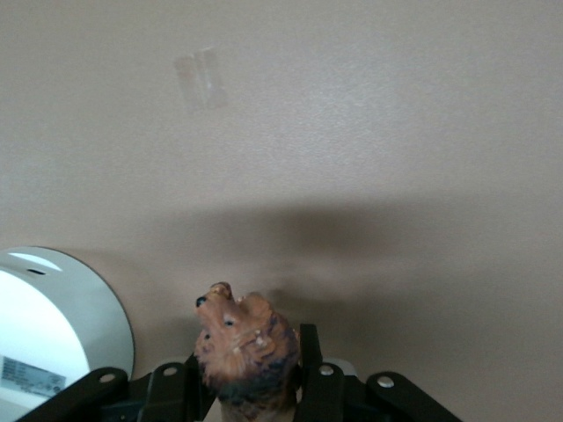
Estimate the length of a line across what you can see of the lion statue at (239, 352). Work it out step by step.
True size ~ 3.3 cm
Endpoints: (194, 352), (299, 352)
Apparent size = 299 - 194 = 105 px
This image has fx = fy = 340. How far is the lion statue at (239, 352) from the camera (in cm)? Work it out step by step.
Depth = focal length * true size / apparent size = 340 * 3.3 / 105 = 10.7 cm
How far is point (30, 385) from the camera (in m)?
0.172
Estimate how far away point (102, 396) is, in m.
0.102
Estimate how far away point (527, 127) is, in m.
0.158
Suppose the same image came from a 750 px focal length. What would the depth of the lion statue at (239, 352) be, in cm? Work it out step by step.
Depth = focal length * true size / apparent size = 750 * 3.3 / 105 = 23.6 cm
